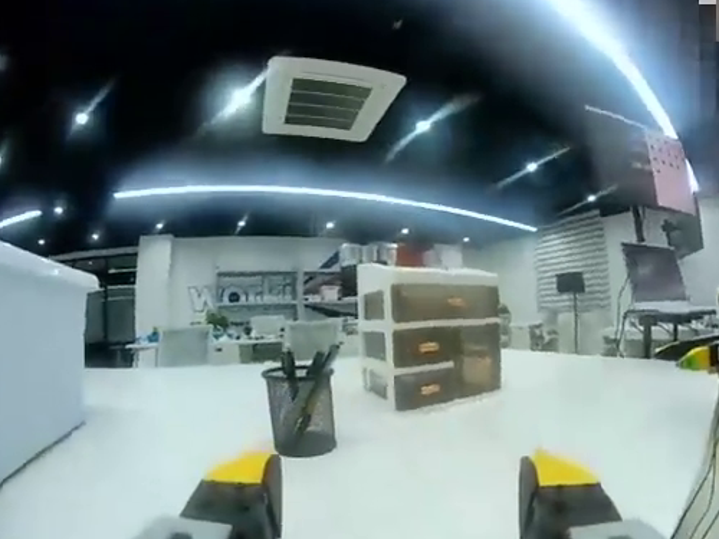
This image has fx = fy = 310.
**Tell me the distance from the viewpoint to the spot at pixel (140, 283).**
about 4.27 m

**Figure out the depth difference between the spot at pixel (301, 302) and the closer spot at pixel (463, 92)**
about 2.94 m

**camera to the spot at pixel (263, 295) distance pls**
about 5.24 m

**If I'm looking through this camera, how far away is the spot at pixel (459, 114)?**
about 2.60 m

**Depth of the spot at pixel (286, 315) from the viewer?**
about 5.25 m

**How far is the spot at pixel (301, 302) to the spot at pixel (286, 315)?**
about 0.36 m

